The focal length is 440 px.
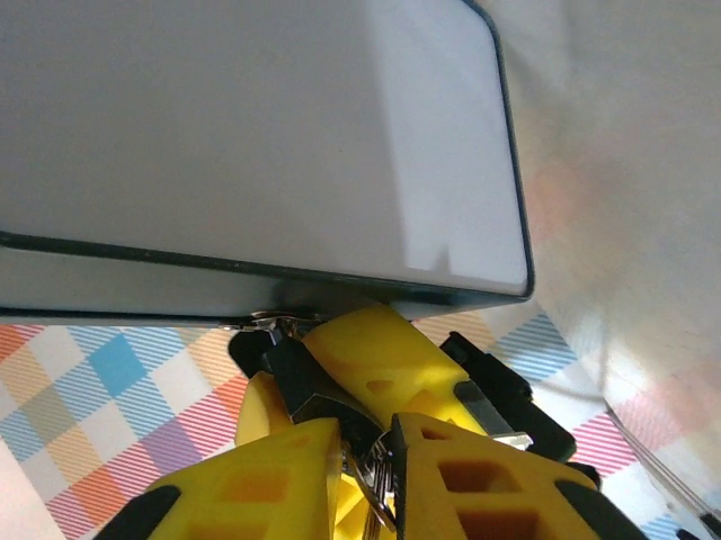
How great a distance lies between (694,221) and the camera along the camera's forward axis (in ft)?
0.475

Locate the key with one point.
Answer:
(381,489)

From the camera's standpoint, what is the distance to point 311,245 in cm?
9.8

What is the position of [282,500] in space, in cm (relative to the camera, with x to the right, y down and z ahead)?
(-1.0, 3.2, 6.1)

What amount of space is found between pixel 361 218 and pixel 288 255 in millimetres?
24

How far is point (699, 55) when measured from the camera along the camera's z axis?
10.3 cm

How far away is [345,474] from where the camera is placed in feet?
0.335

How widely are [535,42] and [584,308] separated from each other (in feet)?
0.868

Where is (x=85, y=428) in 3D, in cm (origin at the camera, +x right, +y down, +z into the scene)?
(-48.1, 27.9, 78.0)

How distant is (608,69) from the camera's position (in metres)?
0.136

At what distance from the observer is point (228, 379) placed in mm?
730

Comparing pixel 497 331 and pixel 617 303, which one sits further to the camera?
pixel 497 331

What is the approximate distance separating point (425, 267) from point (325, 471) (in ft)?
0.220

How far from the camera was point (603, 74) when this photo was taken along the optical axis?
5.51 inches

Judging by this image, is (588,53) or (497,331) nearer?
(588,53)

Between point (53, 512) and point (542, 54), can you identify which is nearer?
point (542, 54)

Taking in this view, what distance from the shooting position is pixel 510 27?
17.6cm

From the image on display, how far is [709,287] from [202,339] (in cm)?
69.9
